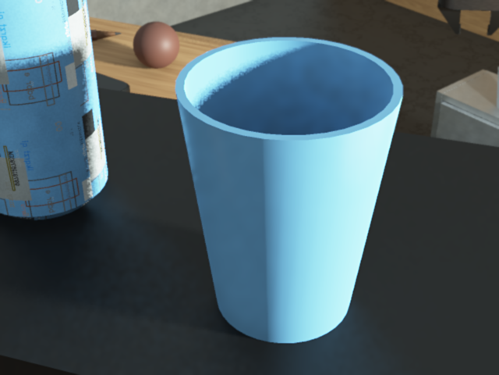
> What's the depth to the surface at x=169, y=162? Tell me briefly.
The surface at x=169, y=162 is at a depth of 39.9 centimeters.
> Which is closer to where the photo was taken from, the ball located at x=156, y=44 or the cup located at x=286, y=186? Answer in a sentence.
Of the ball located at x=156, y=44 and the cup located at x=286, y=186, the one in front from the camera's view is the cup.
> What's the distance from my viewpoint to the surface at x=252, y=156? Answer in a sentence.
The camera sees the surface at x=252, y=156 at a depth of 23.9 centimeters.
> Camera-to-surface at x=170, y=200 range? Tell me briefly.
The surface at x=170, y=200 sits 37.1 centimeters from the camera.
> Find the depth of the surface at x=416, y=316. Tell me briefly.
The camera depth at the surface at x=416, y=316 is 30.5 centimeters.
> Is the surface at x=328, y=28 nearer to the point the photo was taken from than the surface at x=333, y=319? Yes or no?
no
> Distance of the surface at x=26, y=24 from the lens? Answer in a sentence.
The camera sees the surface at x=26, y=24 at a depth of 30.3 centimeters.
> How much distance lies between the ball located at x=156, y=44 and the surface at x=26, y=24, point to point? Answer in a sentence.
The Euclidean distance from the ball located at x=156, y=44 to the surface at x=26, y=24 measures 35.9 centimeters.
